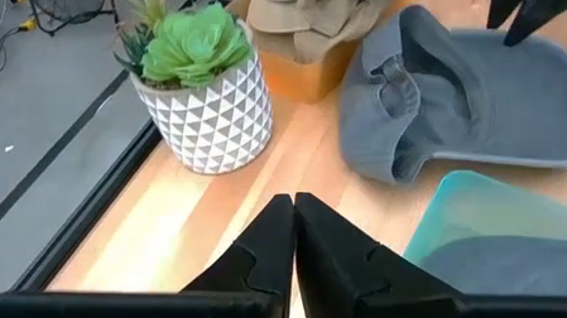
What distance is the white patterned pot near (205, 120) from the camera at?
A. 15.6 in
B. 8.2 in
A.
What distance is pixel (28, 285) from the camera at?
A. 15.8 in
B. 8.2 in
A.
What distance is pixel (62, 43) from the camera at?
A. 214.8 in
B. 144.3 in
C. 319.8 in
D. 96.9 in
D.
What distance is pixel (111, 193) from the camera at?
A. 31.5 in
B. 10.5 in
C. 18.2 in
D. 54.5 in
C.
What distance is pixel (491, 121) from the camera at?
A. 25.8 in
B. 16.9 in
B.
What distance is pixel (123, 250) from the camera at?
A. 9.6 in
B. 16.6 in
B.
